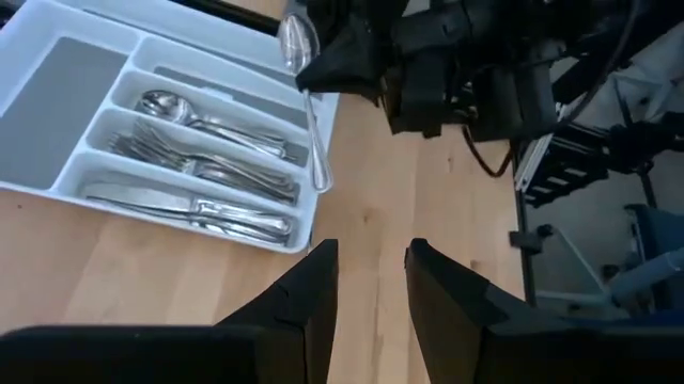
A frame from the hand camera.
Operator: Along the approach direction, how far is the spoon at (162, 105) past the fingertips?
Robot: 33.7 centimeters
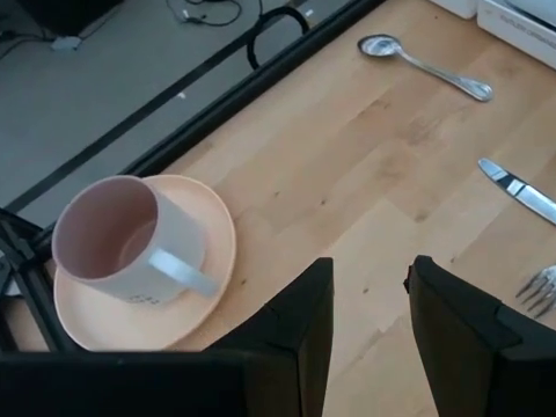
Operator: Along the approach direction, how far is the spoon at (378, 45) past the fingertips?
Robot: 40.8 centimeters
